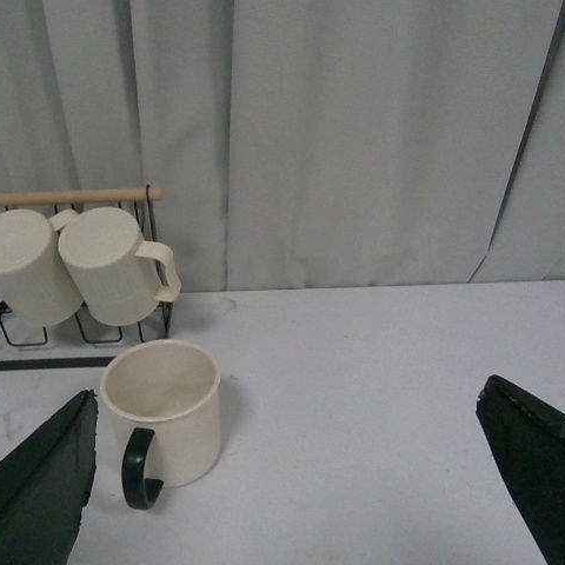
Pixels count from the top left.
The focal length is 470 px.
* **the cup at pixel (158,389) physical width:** 0.077 metres
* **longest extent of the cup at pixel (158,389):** 0.119 metres
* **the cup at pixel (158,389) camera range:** 0.428 metres
